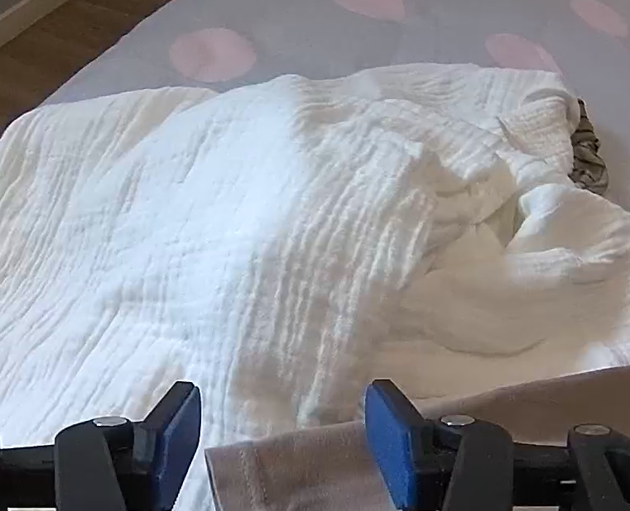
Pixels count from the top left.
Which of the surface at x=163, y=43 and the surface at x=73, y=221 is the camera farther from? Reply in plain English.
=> The farther one is the surface at x=163, y=43.
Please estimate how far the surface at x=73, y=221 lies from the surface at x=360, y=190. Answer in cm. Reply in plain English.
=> Close to 15.1 cm.
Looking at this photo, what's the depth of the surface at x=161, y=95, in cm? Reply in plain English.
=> Around 33.2 cm.
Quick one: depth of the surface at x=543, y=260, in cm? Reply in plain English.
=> 27.4 cm from the camera.
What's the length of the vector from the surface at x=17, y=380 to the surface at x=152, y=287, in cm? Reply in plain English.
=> Straight line: 7.0 cm.
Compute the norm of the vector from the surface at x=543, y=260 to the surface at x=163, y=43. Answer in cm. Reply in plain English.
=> Close to 33.4 cm.
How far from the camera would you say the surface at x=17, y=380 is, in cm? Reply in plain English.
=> Roughly 22.8 cm.
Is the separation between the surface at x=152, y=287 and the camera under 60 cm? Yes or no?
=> yes
